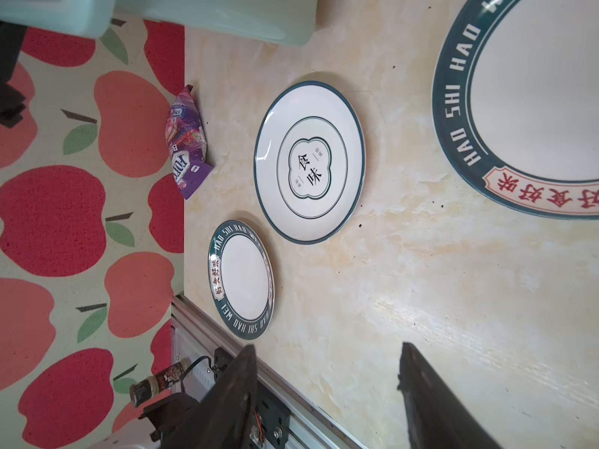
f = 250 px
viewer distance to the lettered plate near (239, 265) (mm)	421
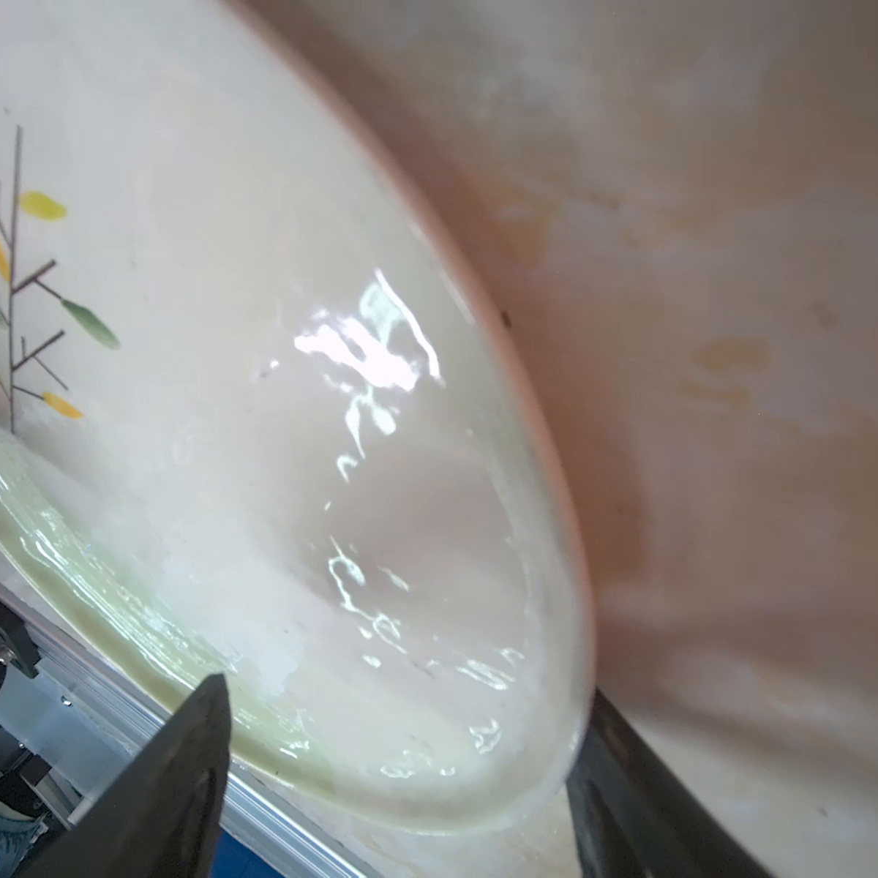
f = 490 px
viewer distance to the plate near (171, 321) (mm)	78
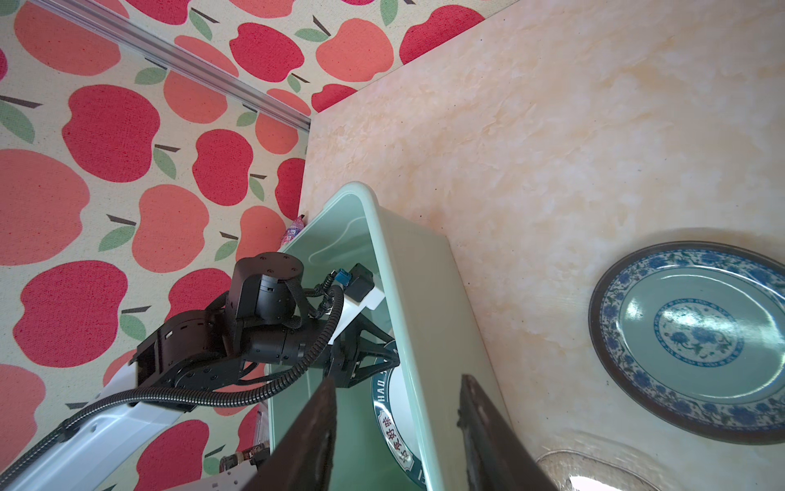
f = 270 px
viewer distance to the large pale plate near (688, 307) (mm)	251
